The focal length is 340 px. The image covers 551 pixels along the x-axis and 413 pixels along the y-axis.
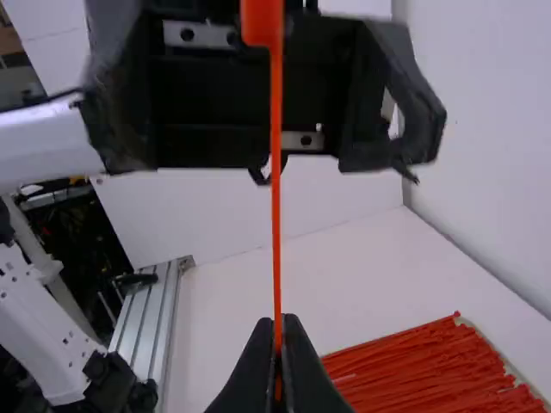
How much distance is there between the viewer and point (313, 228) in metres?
0.947

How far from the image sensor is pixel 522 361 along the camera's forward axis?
0.513 meters

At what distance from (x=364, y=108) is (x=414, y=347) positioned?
536mm

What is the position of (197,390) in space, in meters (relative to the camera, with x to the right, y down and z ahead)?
(-0.138, 0.314, 0.585)

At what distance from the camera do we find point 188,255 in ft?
2.989

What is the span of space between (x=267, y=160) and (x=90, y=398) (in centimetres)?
40.5

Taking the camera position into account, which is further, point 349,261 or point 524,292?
point 349,261

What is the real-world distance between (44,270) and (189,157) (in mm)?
1144

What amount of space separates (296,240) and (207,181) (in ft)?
0.958

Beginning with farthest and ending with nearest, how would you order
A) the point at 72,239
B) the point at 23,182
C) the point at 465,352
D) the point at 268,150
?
the point at 72,239 > the point at 465,352 > the point at 23,182 > the point at 268,150

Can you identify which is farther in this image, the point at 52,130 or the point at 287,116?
the point at 52,130

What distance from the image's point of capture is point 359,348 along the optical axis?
23.04 inches

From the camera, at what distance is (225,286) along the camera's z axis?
0.824m

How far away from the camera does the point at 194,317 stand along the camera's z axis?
744 mm

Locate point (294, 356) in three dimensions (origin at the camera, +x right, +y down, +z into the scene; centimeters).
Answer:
(0.4, 3.0, 6.8)

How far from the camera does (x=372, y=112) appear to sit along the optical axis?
14.5cm

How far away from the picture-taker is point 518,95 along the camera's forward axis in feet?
1.754
